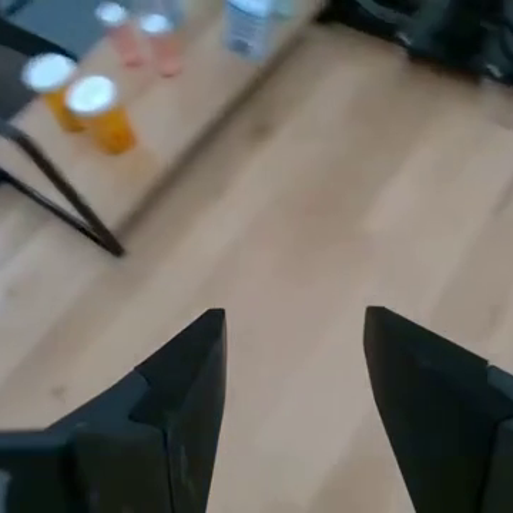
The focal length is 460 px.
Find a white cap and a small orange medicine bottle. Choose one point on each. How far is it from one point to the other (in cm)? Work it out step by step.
White cap: at (49, 70), depth ≈ 43.0 cm
Small orange medicine bottle: at (93, 94), depth ≈ 42.3 cm
Offset across the image ≈ 5.1 cm
Depth offset = 43.0 − 42.3 = 0.7 cm
Straight-line distance = √(offset across the image² + depth offset²) = √(5.1² + 0.7²) = 5.1 cm
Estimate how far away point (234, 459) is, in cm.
36.9
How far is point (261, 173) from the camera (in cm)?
49.9
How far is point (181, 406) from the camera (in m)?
0.065
